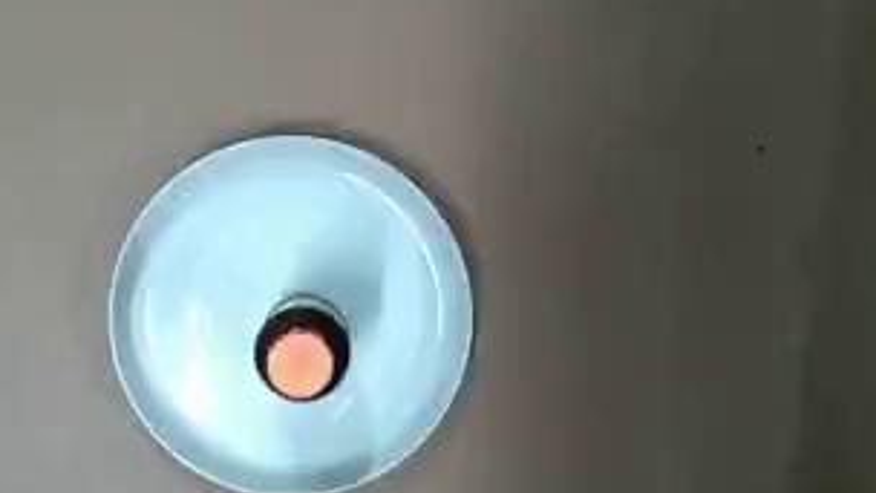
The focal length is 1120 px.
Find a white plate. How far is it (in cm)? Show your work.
Position in the image: (269, 220)
Edges: (110, 317), (471, 317)
Size in pixels = 471 - 110 = 361 px
Actual size ≈ 18.4 cm
Distance = focal length · actual size / size in pixels = 1120 · 18.4 / 361 = 57.1 cm
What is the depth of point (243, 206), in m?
0.57
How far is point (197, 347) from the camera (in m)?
0.58
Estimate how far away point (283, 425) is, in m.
0.59
